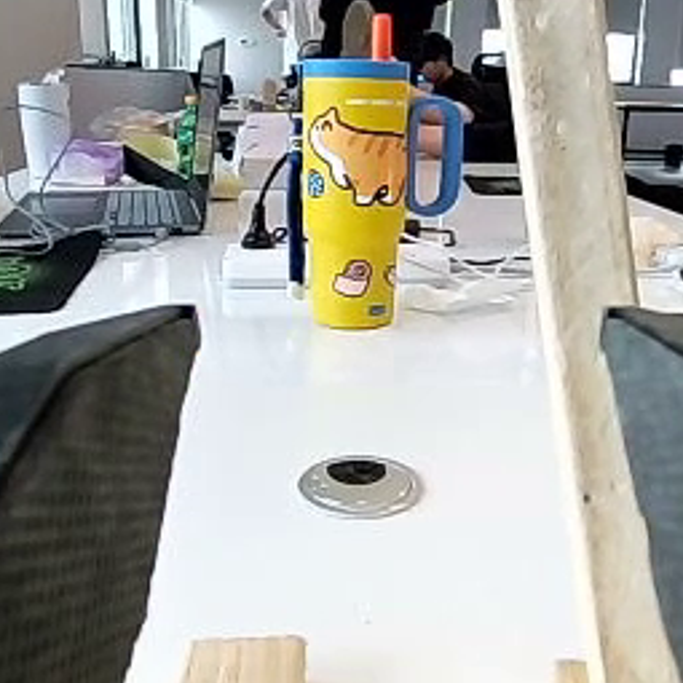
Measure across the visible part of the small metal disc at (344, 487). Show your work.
Actual size ~ 5.6 cm
Edges: (298, 487), (419, 487)
Size in pixels = 419 - 298 = 121 px
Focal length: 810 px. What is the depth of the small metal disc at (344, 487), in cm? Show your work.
Depth = focal length * actual size / size in pixels = 810 * 5.6 / 121 = 37.5 cm
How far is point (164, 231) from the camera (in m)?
0.988
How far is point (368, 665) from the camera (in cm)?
26.6
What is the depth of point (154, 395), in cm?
8.7
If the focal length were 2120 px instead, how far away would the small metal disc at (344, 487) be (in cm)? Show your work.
Depth = focal length * actual size / size in pixels = 2120 * 5.6 / 121 = 98.1 cm
